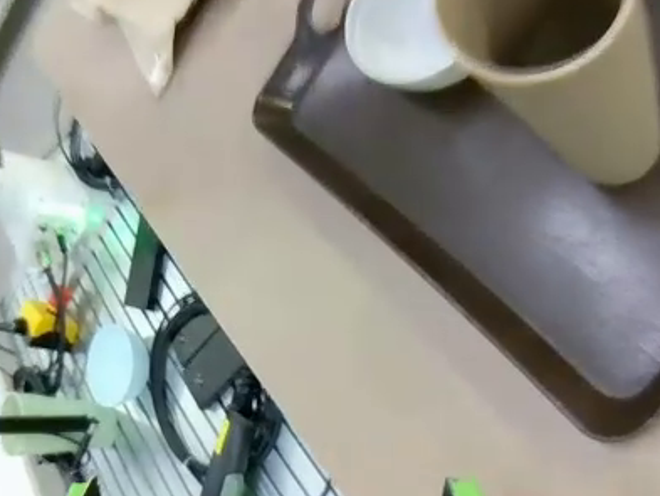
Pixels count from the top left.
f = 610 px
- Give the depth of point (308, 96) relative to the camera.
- about 19.8 inches
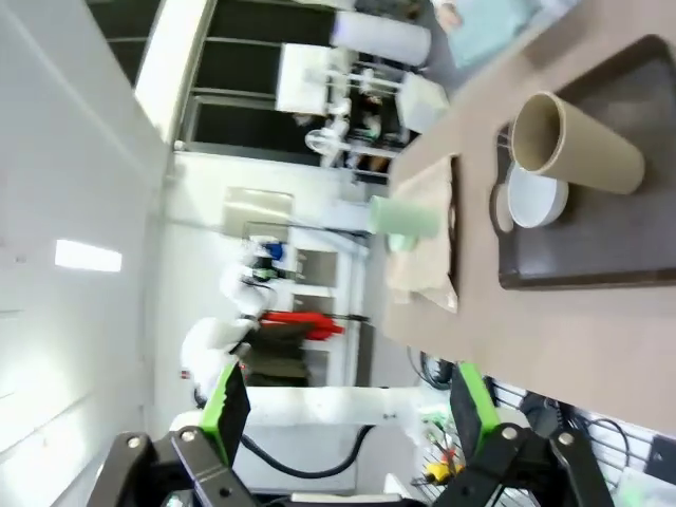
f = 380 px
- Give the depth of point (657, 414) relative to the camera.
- about 11.7 inches
